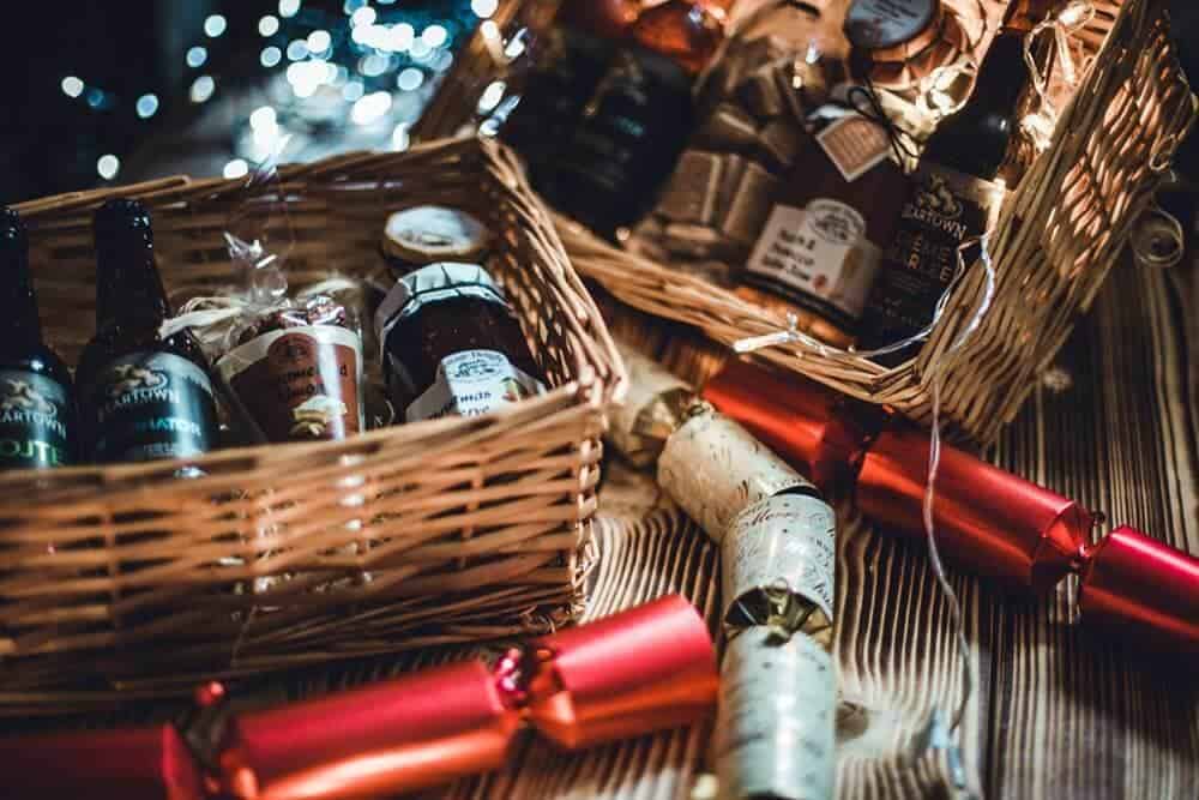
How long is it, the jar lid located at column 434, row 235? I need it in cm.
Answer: 6.3 cm
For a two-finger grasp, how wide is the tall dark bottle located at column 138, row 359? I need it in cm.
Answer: 6.3 cm
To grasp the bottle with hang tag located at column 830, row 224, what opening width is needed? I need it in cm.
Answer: 7.4 cm
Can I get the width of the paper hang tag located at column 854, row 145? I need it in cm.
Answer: 4.2 cm
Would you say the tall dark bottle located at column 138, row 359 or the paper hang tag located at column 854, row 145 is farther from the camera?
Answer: The paper hang tag
